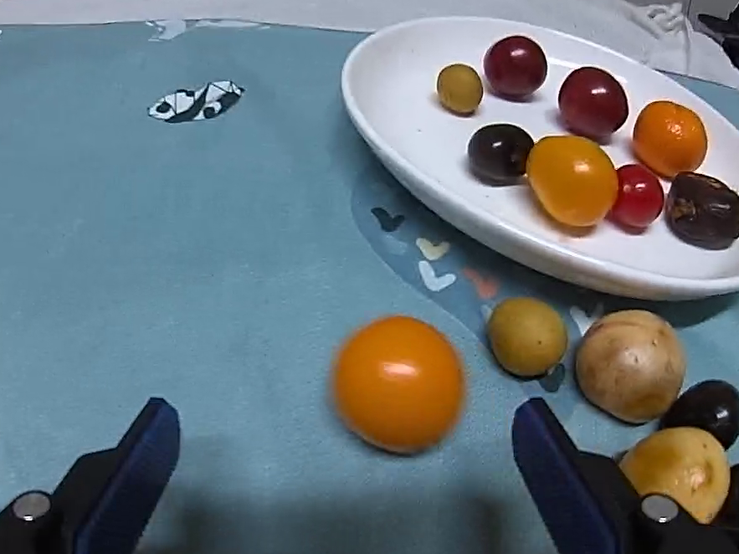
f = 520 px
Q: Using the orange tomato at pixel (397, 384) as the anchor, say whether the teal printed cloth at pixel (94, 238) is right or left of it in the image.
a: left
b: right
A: a: left
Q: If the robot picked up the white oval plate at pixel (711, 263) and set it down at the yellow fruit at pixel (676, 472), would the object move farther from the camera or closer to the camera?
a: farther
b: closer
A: b: closer
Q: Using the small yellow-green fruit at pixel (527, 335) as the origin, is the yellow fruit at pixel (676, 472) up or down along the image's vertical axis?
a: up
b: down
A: b: down
